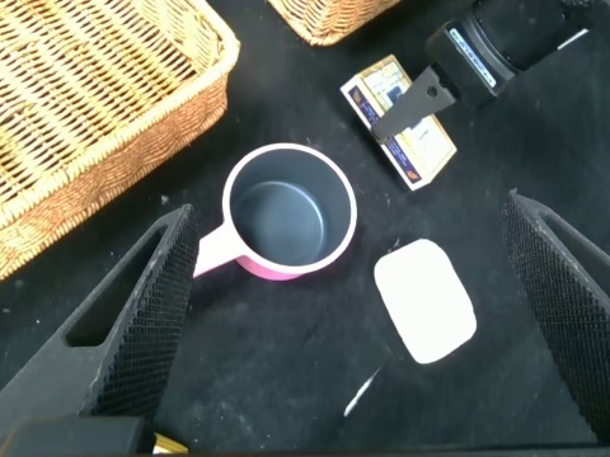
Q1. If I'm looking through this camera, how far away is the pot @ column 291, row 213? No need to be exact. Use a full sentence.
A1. The range from the camera to the pot @ column 291, row 213 is 12 inches.

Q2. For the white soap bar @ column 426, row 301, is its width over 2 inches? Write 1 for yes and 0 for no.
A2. 1

